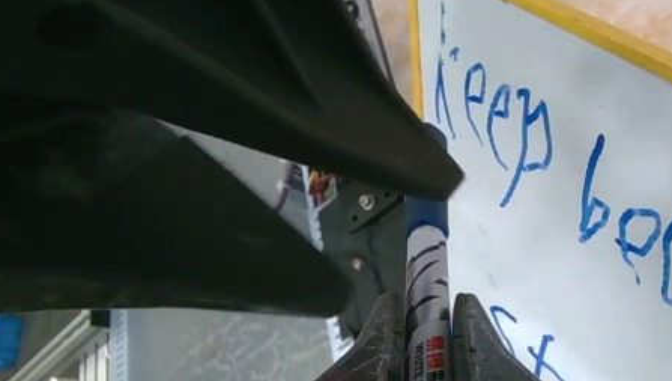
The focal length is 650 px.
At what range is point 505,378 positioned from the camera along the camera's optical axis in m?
0.090

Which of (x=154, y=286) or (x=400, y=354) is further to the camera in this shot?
(x=154, y=286)

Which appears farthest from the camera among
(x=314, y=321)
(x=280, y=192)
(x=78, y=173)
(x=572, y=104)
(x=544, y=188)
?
(x=280, y=192)

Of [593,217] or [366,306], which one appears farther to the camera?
[366,306]

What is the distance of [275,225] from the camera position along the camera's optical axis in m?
0.172

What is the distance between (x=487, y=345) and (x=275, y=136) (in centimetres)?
5.0

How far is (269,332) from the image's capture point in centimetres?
62.6

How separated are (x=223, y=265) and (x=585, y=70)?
0.127m

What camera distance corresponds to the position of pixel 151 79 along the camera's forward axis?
102 mm

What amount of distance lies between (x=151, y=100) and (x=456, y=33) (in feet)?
0.603

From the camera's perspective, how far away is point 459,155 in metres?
0.296

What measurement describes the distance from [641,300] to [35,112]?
0.186 m

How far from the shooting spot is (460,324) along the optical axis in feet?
0.385

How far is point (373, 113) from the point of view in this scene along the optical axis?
134 millimetres

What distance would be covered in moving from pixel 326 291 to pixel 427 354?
0.066 metres

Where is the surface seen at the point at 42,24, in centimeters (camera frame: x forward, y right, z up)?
(9.2, -3.7, 2.1)

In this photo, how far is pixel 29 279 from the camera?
0.438 feet

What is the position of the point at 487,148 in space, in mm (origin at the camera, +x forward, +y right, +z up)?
(271, 65, 18)

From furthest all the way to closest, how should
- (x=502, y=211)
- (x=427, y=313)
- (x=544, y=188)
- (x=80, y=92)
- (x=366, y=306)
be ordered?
(x=366, y=306) → (x=502, y=211) → (x=544, y=188) → (x=427, y=313) → (x=80, y=92)

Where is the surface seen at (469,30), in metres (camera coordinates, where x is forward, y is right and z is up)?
(0.254, 0.053, 0.063)

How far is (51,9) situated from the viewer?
3.57 inches

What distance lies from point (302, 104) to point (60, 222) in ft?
0.187

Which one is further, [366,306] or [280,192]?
[280,192]
